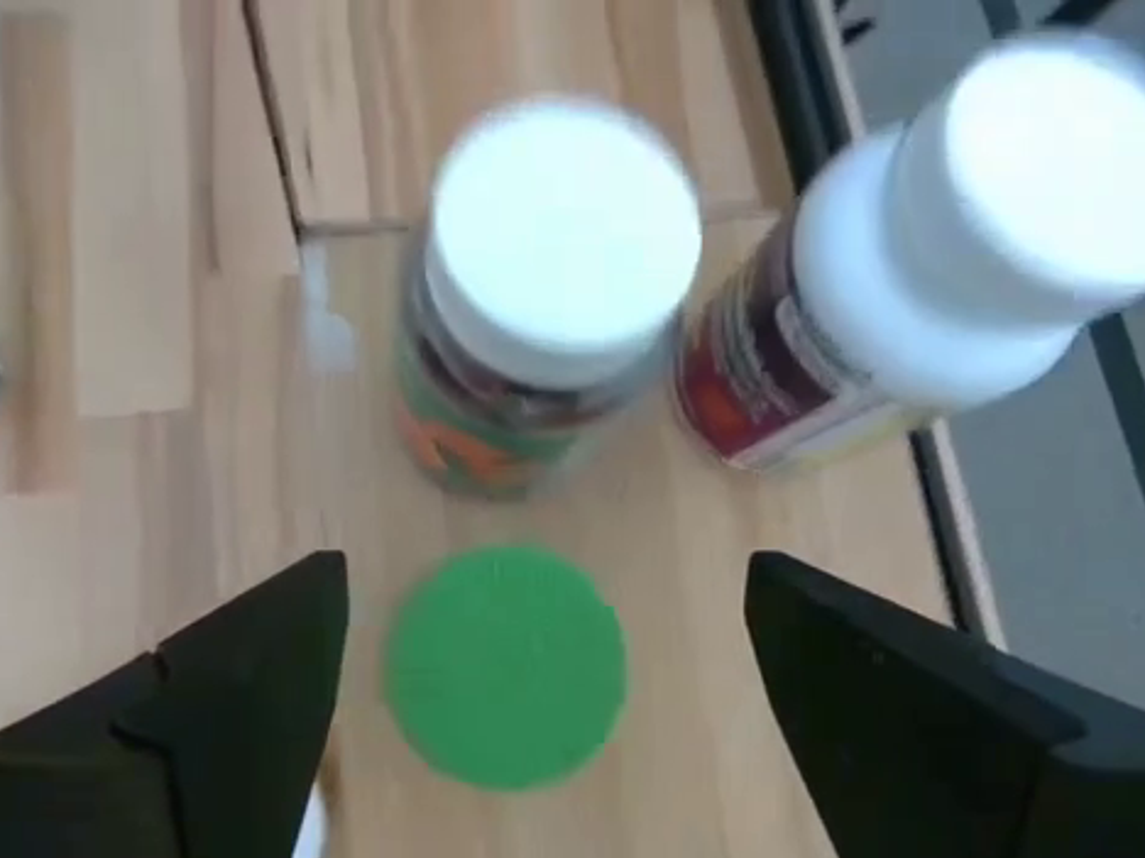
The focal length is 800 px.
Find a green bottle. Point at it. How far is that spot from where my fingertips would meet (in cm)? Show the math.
Where the fingertips would meet: pixel (559, 580), depth ≈ 10.9 cm
Green bottle: pixel (507, 666), depth ≈ 14.0 cm
Forward = object depth - fingertip depth = 14.0 - 10.9 = 3.1 cm
Right of the fingertips ≈ -0.6 cm
Down from the fingertips ≈ 2.0 cm
Distance = √(forward² + right² + down²) = √(3.1² + (-0.6)² + 2.0²) = 3.7 cm
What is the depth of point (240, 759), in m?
0.070
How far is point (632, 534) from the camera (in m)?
0.246
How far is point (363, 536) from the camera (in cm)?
23.7
